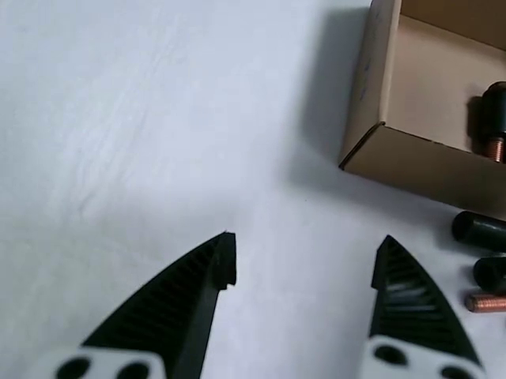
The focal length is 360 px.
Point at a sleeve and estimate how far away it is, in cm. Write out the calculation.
Position in the image: (477, 230)
Opposite edges: (476, 246), (484, 215)
Size in pixels = sqrt((484 - 476)^2 + (246 - 215)^2) = 32 px
Actual size: about 1.8 cm
Depth = focal length * actual size / size in pixels = 360 * 1.8 / 32 = 20.2 cm
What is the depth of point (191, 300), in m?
0.095
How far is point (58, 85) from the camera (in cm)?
22.0
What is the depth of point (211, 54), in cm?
25.2
